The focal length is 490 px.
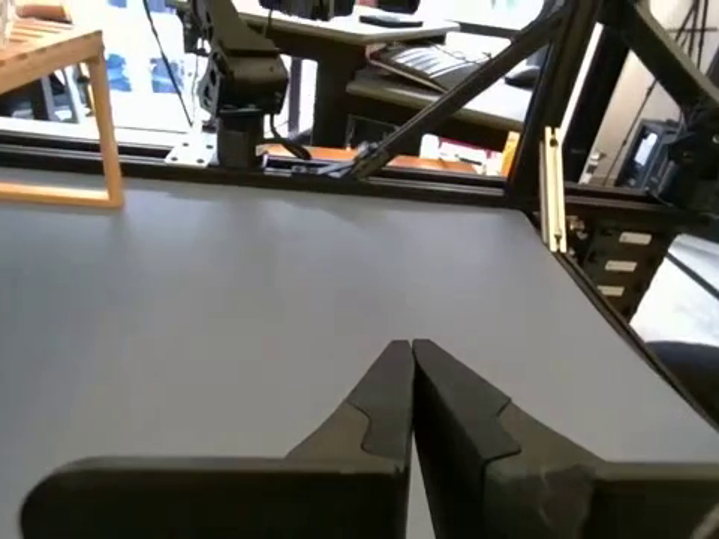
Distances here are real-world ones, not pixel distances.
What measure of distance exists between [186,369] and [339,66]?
2.360 feet

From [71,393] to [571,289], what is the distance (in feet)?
1.42

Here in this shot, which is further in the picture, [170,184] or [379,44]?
[379,44]

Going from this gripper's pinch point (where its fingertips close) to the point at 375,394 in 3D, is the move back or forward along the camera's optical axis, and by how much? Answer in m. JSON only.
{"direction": "back", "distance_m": 0.033}

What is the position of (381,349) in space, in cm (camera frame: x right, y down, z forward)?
(1.6, 6.0, 36.4)

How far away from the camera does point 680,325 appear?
6.827ft

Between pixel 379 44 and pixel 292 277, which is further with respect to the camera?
pixel 379 44

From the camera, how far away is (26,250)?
1.352 ft

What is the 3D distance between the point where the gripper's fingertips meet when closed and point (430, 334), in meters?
0.28

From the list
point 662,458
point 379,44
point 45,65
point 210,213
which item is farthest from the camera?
point 379,44

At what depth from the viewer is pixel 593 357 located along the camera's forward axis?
39.1cm

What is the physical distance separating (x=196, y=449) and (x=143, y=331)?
0.374ft

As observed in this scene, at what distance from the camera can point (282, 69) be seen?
53.8 centimetres

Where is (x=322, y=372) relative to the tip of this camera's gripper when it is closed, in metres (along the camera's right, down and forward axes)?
(-0.036, 0.051, 0.226)

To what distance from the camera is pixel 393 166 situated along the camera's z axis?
0.66 meters

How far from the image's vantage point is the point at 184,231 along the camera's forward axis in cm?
47.6

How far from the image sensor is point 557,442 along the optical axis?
0.203ft

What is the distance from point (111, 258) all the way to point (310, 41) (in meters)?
0.61

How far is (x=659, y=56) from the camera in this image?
59.2 cm

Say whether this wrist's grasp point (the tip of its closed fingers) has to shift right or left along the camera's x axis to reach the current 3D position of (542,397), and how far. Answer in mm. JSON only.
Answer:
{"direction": "right", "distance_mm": 120}

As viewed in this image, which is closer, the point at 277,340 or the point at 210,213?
the point at 277,340

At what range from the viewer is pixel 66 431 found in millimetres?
268

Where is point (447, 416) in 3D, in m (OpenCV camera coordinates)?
(0.013, 0.022, 0.073)

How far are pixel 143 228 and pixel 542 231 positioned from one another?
0.44 meters

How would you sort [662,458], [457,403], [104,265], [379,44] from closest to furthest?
1. [457,403]
2. [662,458]
3. [104,265]
4. [379,44]

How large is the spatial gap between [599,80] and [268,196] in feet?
5.59

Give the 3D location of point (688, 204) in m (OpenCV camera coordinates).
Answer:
(0.451, -0.089, 0.658)
